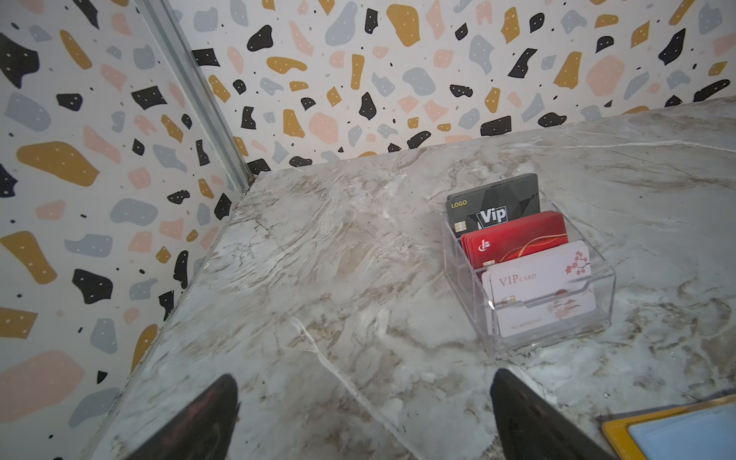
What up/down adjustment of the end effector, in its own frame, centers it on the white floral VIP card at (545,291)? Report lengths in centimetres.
4.1 centimetres down
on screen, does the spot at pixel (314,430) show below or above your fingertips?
below
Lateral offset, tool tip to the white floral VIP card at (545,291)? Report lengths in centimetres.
15.2 centimetres to the right
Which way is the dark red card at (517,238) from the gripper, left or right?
right
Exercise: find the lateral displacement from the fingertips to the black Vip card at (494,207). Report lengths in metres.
0.130 metres to the right
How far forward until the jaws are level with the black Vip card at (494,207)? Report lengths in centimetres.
~17.5 centimetres
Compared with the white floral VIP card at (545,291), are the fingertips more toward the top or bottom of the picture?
bottom
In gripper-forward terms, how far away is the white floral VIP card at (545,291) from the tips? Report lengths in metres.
~0.110 metres
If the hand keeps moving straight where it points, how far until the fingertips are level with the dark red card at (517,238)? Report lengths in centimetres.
~14.4 centimetres
